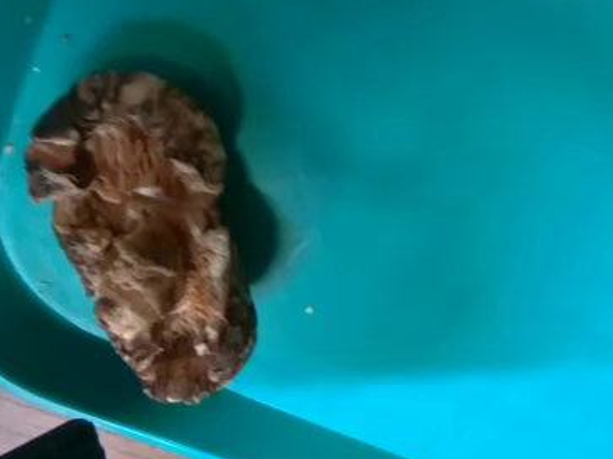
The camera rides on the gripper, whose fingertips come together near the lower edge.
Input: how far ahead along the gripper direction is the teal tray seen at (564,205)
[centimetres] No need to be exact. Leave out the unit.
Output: 5
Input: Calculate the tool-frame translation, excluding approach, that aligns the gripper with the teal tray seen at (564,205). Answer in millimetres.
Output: right 48 / up 26
